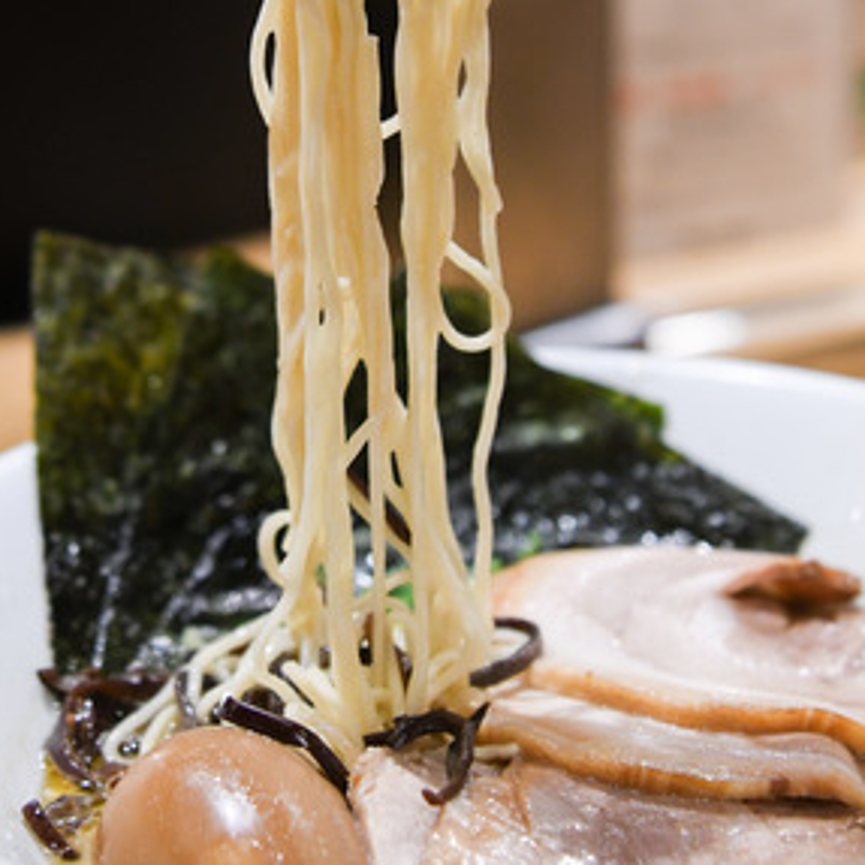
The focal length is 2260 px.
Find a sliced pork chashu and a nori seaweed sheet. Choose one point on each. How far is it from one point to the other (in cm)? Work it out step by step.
Sliced pork chashu: at (730, 643), depth ≈ 34.7 cm
Nori seaweed sheet: at (215, 462), depth ≈ 37.9 cm
Gap across the image ≈ 8.5 cm
Depth gap = 37.9 - 34.7 = 3.2 cm
Distance = √(gap across the image² + depth gap²) = √(8.5² + 3.2²) = 9.1 cm
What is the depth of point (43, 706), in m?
0.335
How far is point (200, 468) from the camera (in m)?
0.378
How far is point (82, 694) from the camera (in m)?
0.336
